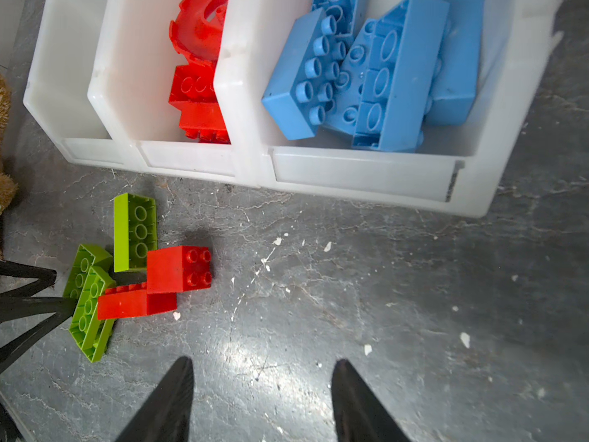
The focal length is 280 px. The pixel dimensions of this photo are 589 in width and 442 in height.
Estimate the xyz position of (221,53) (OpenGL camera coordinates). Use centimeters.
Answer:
(-3.9, 8.2, -14.0)

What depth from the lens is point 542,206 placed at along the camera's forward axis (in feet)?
0.497

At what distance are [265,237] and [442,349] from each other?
124mm

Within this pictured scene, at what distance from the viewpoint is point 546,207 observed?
0.496ft

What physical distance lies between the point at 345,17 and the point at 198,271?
0.193 m

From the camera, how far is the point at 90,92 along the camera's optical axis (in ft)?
0.603

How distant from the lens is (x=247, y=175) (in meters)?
0.176

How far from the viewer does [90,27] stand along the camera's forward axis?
25.6cm

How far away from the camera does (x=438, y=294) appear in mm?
164

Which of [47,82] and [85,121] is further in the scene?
[85,121]

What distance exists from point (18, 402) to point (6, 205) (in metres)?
0.239

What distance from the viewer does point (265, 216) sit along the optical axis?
0.689 ft

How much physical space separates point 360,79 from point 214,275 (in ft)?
0.552

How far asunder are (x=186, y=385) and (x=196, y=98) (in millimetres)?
208

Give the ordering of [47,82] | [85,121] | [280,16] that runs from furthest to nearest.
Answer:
[85,121] > [47,82] > [280,16]

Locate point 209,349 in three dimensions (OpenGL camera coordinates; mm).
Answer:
(-68, -94, -217)

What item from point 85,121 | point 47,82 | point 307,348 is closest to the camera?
point 307,348

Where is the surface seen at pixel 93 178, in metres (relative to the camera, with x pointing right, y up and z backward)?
(-0.235, 0.046, -0.301)

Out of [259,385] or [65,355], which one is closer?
[259,385]

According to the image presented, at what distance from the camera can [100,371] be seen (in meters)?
0.262

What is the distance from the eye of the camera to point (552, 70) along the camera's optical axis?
155 mm

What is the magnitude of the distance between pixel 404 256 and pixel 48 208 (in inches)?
16.55

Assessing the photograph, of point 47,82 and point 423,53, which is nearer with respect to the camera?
point 423,53
